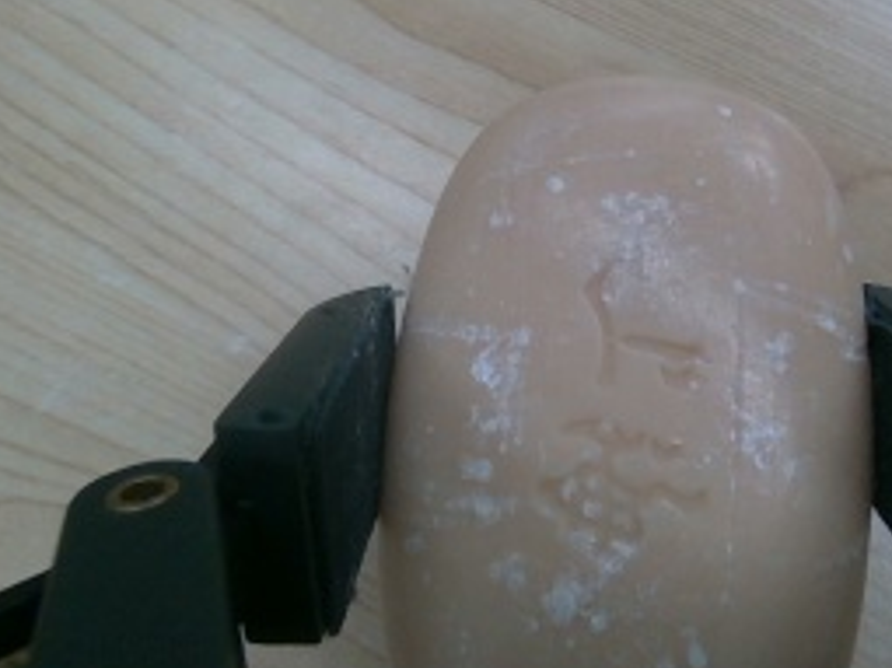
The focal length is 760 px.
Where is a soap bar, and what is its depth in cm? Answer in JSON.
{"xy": [624, 529], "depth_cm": 7.0}
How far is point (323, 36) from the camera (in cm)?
15.0
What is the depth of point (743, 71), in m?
0.149
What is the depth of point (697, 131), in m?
0.086
